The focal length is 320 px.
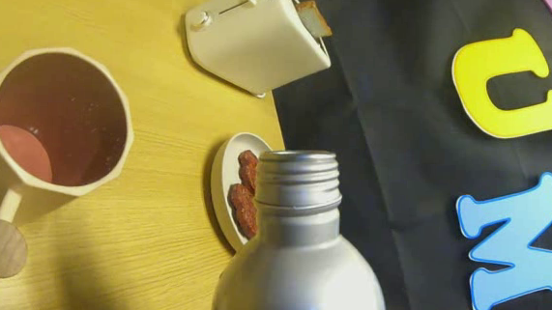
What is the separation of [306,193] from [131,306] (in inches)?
8.73

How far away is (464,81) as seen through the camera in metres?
0.63

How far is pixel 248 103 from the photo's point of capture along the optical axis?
2.102 ft

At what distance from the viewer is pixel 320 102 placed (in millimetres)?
740

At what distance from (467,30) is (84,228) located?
87.6cm

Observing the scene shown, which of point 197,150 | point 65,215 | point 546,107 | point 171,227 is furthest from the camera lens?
point 546,107

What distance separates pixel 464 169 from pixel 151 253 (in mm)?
637

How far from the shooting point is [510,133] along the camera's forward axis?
0.58 metres

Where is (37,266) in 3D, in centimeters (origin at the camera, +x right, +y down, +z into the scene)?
(-17.3, 7.9, 16.4)

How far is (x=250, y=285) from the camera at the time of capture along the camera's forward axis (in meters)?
0.09

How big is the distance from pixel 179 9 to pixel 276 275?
609 millimetres

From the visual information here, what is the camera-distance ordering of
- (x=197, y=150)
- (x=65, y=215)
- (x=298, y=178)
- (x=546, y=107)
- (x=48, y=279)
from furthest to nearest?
1. (x=546, y=107)
2. (x=197, y=150)
3. (x=65, y=215)
4. (x=48, y=279)
5. (x=298, y=178)

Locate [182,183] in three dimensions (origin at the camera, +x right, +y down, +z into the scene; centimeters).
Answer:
(-11.0, 3.6, 35.9)

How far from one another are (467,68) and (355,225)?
51.3 centimetres

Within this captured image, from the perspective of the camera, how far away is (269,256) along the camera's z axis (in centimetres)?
9.4

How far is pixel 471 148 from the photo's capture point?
0.61m

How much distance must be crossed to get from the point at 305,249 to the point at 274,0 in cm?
42.2

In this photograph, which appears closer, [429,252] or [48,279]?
[48,279]

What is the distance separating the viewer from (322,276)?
0.09m

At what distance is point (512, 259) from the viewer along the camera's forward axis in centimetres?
53.7

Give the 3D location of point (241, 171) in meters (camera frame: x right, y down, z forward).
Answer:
(-0.050, 0.026, 0.456)

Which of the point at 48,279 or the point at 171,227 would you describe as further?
the point at 171,227
